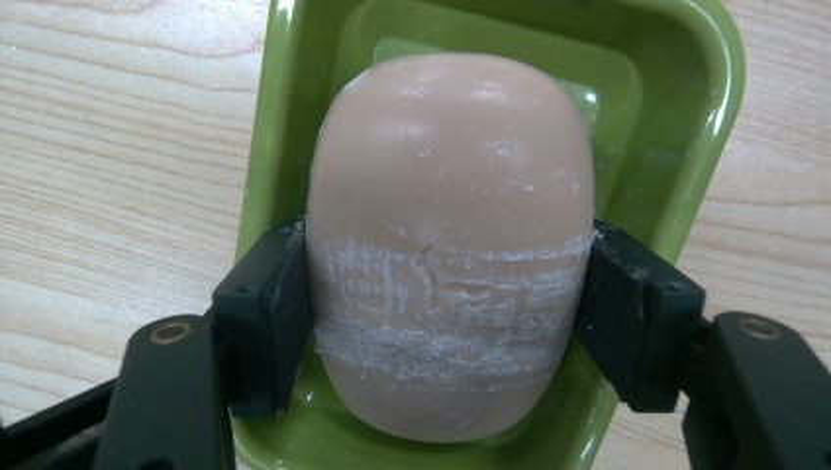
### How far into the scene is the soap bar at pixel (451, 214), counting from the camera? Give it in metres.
approx. 0.071 m

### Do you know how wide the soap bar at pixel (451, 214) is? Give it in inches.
approx. 2.1 in

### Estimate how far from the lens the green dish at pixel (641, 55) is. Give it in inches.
approx. 4.0 in

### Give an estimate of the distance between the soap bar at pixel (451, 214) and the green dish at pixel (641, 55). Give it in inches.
approx. 2.7 in

